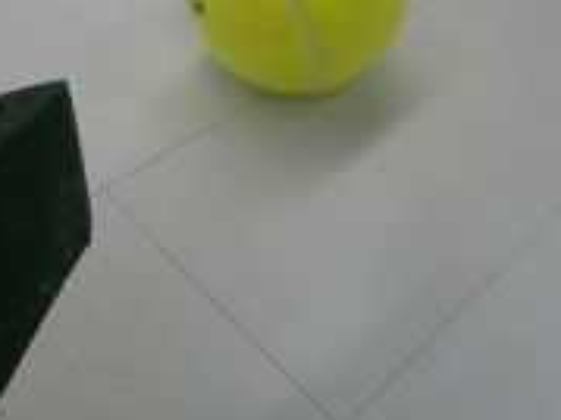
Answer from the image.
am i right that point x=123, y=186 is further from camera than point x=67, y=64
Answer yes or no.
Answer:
no
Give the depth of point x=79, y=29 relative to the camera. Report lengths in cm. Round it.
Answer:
I'd estimate 23 centimeters.
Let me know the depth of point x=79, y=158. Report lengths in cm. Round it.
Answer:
The camera is 10 centimeters from point x=79, y=158.
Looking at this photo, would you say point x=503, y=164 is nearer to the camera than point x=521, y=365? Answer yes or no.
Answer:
no
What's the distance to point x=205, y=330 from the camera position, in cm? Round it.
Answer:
About 16 centimeters.
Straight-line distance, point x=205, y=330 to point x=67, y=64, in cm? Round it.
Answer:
About 10 centimeters, straight-line.
